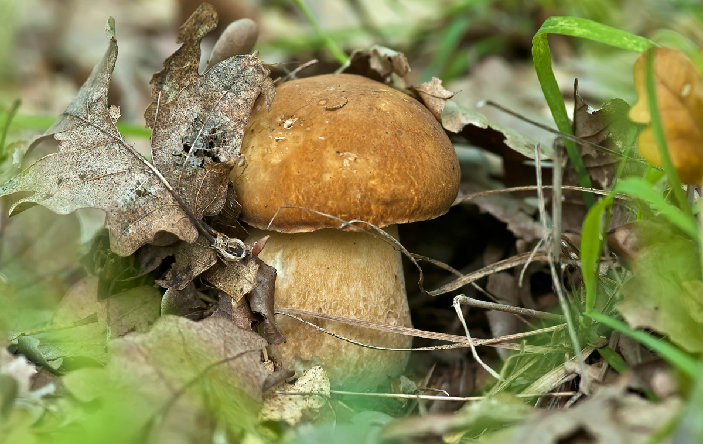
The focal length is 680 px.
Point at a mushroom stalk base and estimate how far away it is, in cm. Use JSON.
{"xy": [341, 294], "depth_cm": 27.5}
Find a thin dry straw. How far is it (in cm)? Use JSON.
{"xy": [422, 334], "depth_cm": 26.9}
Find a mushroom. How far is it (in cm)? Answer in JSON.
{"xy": [344, 183], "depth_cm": 24.6}
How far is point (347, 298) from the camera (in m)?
0.276
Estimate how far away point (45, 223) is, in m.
0.371
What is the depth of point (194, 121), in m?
0.265
